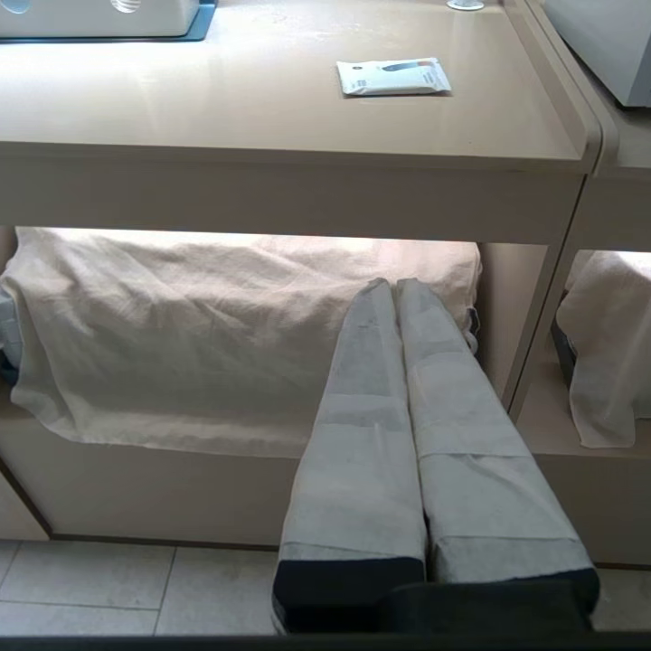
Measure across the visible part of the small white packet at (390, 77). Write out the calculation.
Physical span: about 12.1 cm
Edge pixels: (341, 79), (444, 75)
Apparent span = sqrt((444 - 341)^2 + (79 - 75)^2) = 103 px
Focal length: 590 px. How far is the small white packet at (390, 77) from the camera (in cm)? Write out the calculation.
Distance from the camera = focal length * physical span / apparent span = 590 * 12.1 / 103 = 69.3 cm
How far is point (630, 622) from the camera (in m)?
1.104
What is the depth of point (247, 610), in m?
1.130
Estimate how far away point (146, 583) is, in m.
1.163
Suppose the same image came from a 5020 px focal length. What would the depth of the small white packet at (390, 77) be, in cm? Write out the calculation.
Distance from the camera = focal length * physical span / apparent span = 5020 * 12.1 / 103 = 589.7 cm
